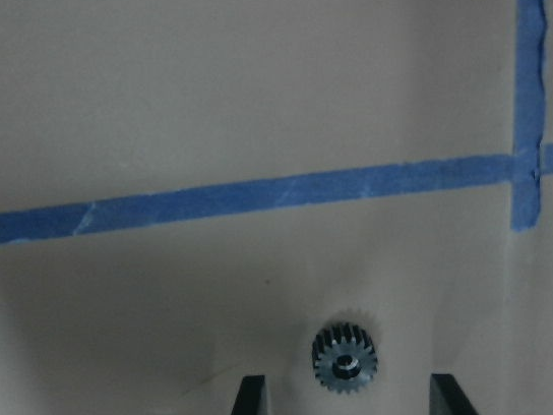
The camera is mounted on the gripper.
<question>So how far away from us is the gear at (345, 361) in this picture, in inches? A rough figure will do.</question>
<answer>6in</answer>
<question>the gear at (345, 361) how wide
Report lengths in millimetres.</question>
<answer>21mm</answer>
